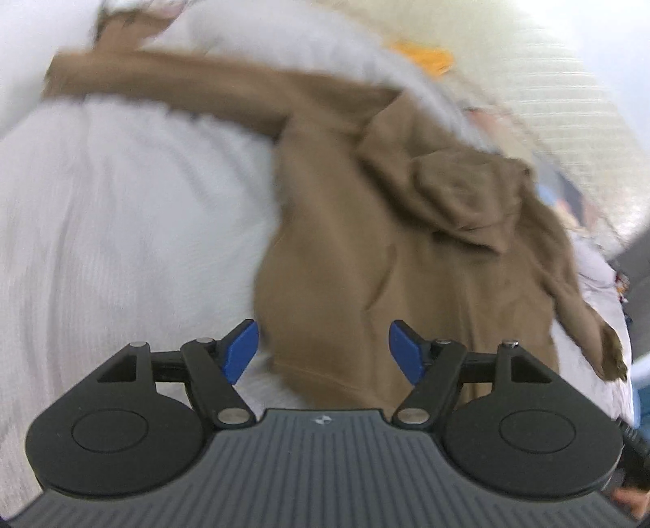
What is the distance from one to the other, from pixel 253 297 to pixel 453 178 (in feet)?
1.153

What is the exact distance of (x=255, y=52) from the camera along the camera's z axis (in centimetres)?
52.3

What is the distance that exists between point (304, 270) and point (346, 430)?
0.259 metres

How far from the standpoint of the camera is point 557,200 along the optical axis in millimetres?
640

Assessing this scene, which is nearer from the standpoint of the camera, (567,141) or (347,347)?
(347,347)

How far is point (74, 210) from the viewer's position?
10.12 inches

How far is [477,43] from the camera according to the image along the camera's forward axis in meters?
0.688

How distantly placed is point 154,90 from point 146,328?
35.9cm

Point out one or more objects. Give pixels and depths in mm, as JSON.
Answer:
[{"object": "brown hooded sweatshirt", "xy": [365, 243], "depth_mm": 383}, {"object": "hood", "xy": [459, 191], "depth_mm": 436}, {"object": "white bed cover", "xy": [121, 223], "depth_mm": 277}]

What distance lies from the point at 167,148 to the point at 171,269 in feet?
0.598

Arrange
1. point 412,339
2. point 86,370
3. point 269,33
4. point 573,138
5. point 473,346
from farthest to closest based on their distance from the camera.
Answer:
point 573,138 > point 269,33 > point 473,346 > point 86,370 > point 412,339

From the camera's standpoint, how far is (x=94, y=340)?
0.682ft

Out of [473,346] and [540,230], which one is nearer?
[473,346]

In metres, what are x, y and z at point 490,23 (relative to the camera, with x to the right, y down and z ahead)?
(0.500, -0.721, 0.625)

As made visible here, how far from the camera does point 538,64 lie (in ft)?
2.163

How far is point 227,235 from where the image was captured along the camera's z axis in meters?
0.321

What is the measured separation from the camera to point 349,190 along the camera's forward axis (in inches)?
16.40

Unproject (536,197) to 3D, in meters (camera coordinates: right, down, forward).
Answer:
(0.465, -0.136, 0.556)
